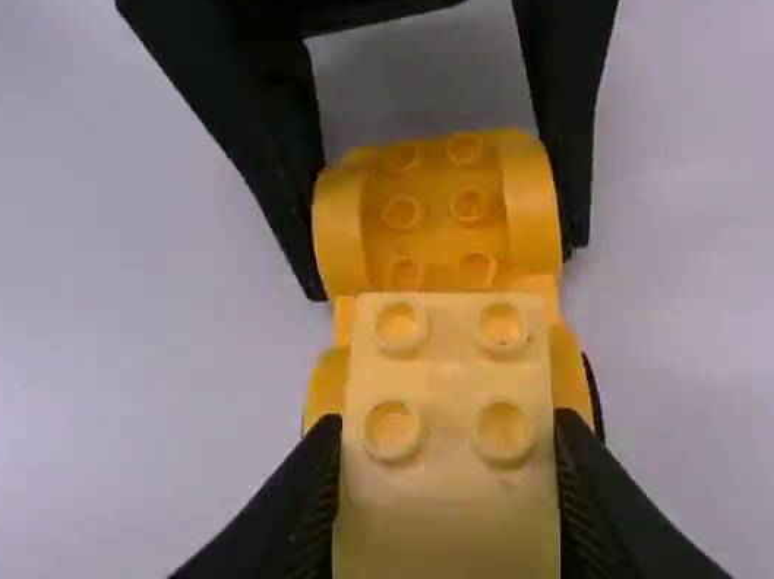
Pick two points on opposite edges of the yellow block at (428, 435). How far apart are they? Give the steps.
True size ≈ 3.1 cm
Edge pixels: (344, 435), (552, 435)
Apparent size = 552 − 344 = 208 px
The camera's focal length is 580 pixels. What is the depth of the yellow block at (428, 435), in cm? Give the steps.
Depth = focal length × true size ÷ apparent size = 580 × 3.1 ÷ 208 = 8.6 cm
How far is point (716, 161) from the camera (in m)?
0.169
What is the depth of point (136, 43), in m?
0.206
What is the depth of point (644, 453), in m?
0.135
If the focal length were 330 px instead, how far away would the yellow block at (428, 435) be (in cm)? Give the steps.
Depth = focal length × true size ÷ apparent size = 330 × 3.1 ÷ 208 = 4.9 cm
